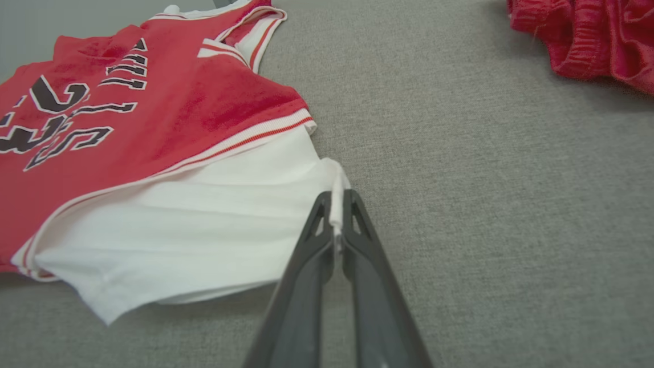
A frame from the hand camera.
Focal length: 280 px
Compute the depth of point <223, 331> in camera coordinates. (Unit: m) 0.12 m.
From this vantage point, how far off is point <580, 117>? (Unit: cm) 15 cm.
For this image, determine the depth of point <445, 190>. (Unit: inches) 5 in.
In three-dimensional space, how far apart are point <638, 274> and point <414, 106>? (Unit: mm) 126 mm.
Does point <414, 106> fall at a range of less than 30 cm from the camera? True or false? True.
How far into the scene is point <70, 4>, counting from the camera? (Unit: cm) 64 cm.
